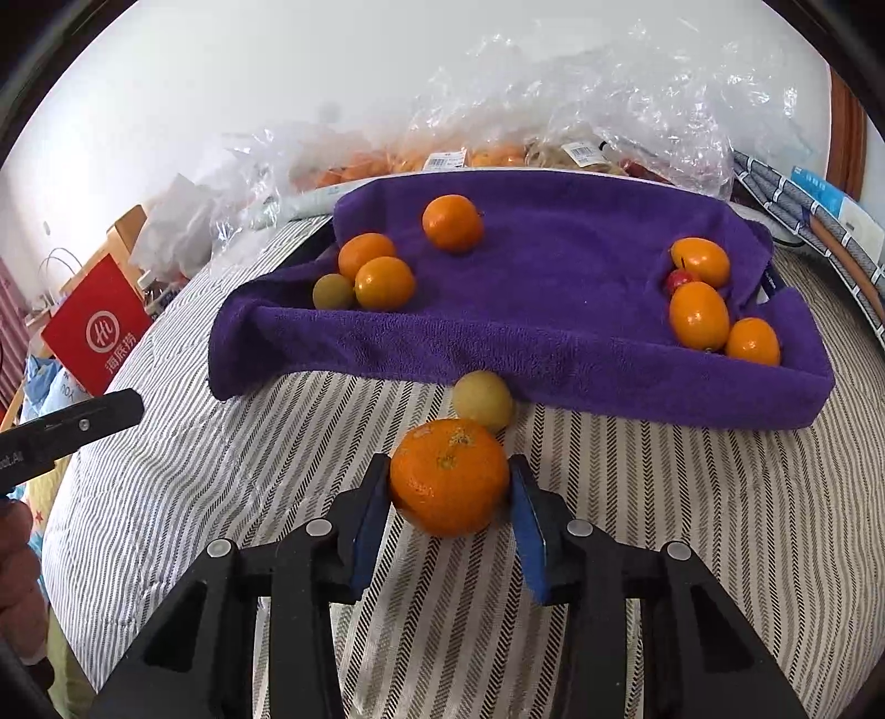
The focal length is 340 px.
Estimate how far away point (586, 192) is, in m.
0.235
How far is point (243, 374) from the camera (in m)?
0.176
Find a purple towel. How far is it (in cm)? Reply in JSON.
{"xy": [553, 288], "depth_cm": 18.7}
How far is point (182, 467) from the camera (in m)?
0.151
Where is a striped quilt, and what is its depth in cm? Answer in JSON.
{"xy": [222, 443], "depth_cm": 15.9}
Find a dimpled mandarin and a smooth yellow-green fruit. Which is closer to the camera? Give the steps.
Dimpled mandarin: at (449, 484), depth ≈ 9.7 cm
Smooth yellow-green fruit: at (484, 400), depth ≈ 12.8 cm
Comparison: 9.7 < 12.8
Closer to the camera: dimpled mandarin
